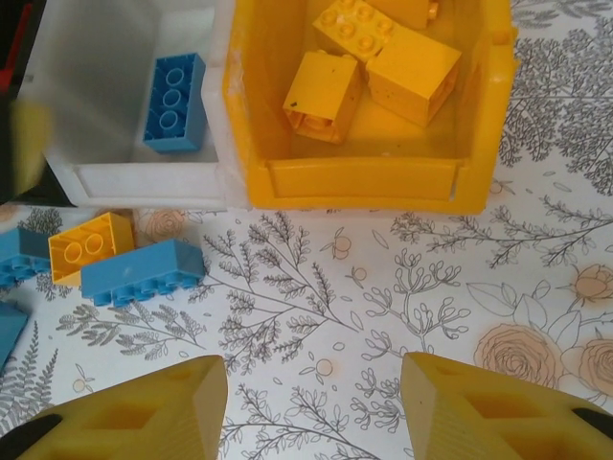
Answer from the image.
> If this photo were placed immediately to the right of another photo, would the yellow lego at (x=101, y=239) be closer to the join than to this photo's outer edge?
yes
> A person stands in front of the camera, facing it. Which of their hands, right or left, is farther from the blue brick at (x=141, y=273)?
left
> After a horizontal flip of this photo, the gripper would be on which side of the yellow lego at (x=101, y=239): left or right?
left
